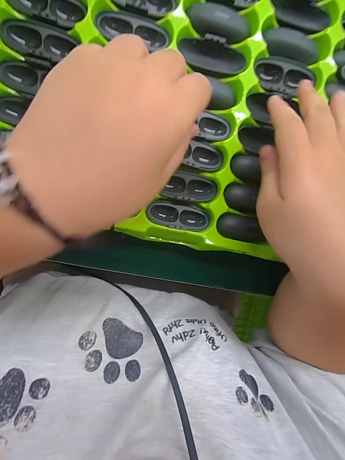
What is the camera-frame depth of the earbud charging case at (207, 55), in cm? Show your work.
Edges: (177, 46), (245, 67)
Physical size across the view: about 6.9 cm
Size in pixels = sqrt((245 - 177)^2 + (67 - 46)^2) = 71 px
Focal length: about 220 px
Depth = focal length * physical size / size in pixels = 220 * 6.9 / 71 = 21.4 cm
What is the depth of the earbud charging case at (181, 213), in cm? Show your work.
Edges: (146, 209), (209, 224)
Physical size across the view: about 6.8 cm
Size in pixels = sqrt((209 - 146)^2 + (224 - 209)^2) = 65 px
Depth = focal length * physical size / size in pixels = 220 * 6.8 / 65 = 23.0 cm
